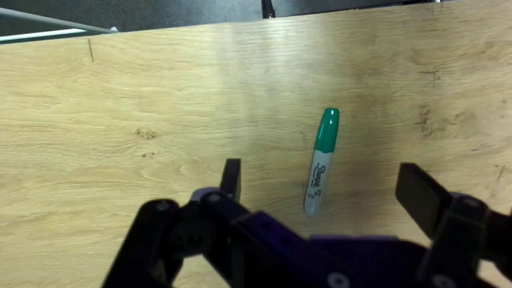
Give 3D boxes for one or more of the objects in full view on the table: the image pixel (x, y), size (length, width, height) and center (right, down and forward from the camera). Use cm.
1. green sharpie marker: [327, 133], [13.8, 2.1, 1.9], [7.8, 2.5, 35.9] cm

